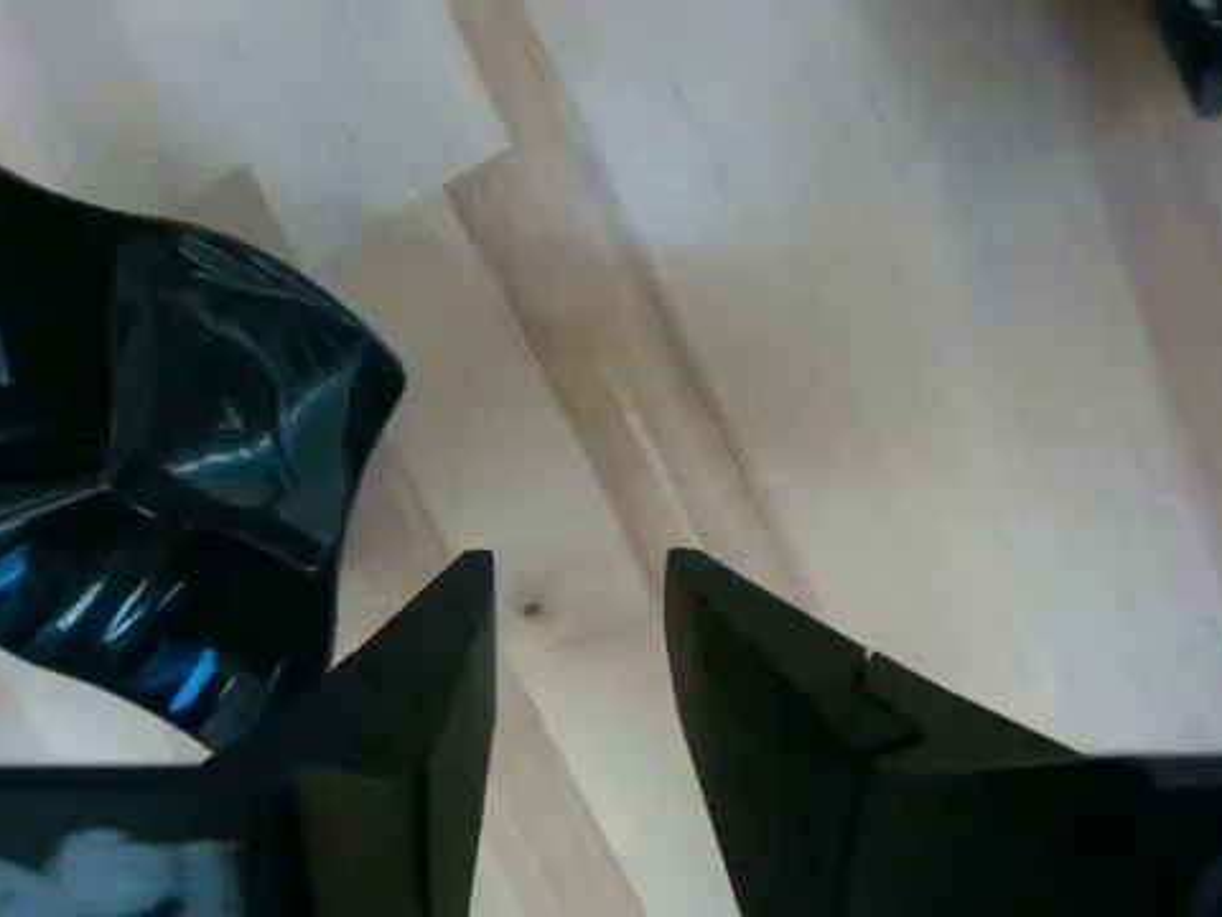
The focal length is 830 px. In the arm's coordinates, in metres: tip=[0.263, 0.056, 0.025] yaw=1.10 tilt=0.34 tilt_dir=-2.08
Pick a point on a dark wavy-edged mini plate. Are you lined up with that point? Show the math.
Dark wavy-edged mini plate: at (143, 385)
Where the gripper would land: (649, 499)
Gap right in the picture ≈ -0.069 m
Gap up in the picture ≈ 0.022 m
Picture right, in the arm's axes = (cos(yaw), sin(yaw)) = (cos(1.10), sin(1.10)) = (0.454, 0.891)
Picture up, in the arm's axes = (-sin(yaw), cos(yaw)) = (-0.891, 0.454)
Move = gap right × picture right + gap up × picture up = -0.069 × (0.454, 0.891) + 0.022 × (-0.891, 0.454) = (-0.051, -0.051) m
New position = tip + move = (0.263, 0.056) + (-0.051, -0.051) = (0.212, 0.005) m
Length of the move = √((-0.051)² + (-0.051)²) = 0.072 m
Lined up (within 0.02 m)? 0.072 ≥ 0.02, so no
